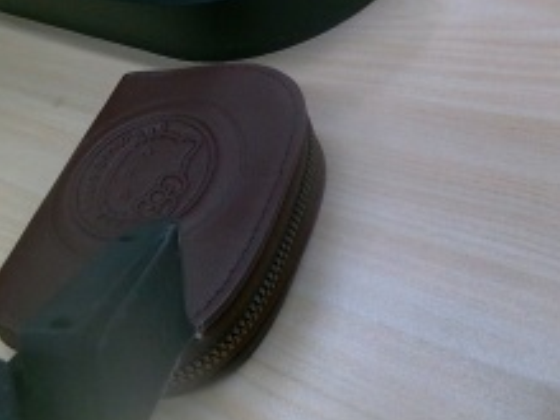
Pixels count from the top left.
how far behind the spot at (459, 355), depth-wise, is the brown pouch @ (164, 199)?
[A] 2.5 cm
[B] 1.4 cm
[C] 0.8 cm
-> A
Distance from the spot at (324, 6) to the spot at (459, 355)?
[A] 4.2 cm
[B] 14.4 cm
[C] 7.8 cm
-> B
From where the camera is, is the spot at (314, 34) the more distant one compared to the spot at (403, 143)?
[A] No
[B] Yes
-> B
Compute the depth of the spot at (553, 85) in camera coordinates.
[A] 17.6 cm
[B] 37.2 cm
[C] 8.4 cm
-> A
